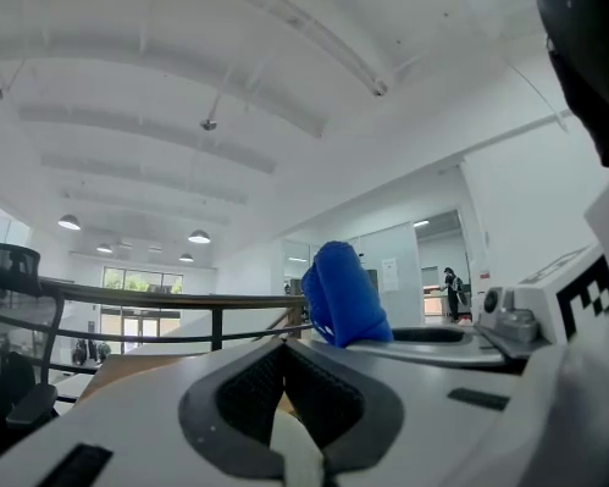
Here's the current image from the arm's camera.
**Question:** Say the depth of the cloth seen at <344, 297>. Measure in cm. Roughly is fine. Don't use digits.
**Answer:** Thirteen centimetres

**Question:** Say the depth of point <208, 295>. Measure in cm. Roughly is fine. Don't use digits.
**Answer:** Eighty-seven centimetres

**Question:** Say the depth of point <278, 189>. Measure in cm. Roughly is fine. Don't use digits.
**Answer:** Three hundred sixty-one centimetres

